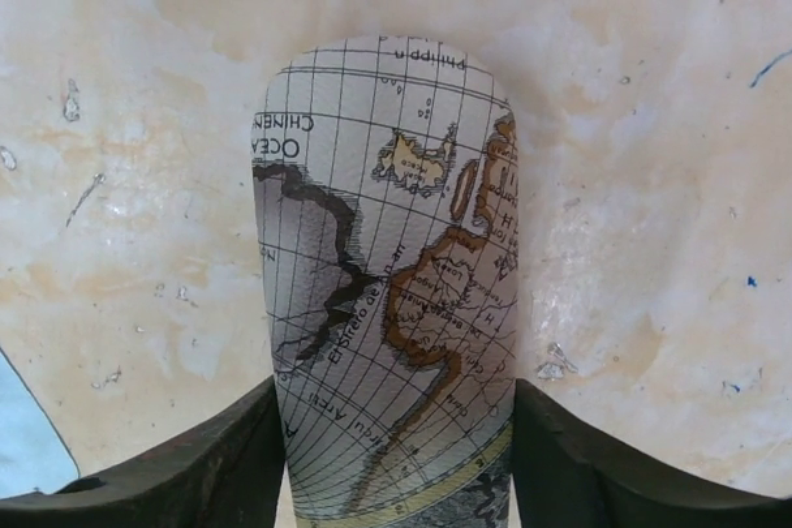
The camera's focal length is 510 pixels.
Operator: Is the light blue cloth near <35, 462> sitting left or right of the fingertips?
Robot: left
